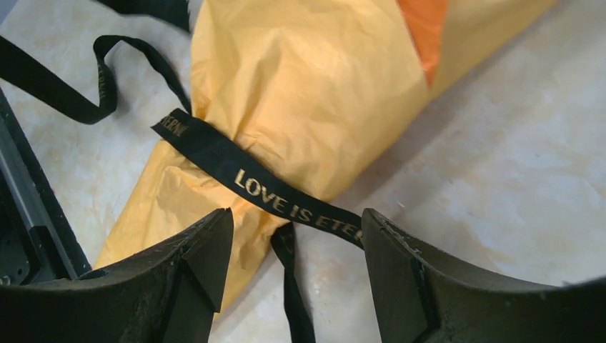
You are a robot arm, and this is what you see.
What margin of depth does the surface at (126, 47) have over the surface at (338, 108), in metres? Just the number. 0.175
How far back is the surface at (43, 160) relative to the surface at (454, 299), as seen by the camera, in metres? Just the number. 0.286
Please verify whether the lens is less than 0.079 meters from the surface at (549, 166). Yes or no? No
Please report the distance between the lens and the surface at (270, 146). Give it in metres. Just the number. 0.175
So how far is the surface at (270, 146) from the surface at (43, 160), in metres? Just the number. 0.325
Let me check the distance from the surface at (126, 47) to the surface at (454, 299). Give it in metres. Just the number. 0.380
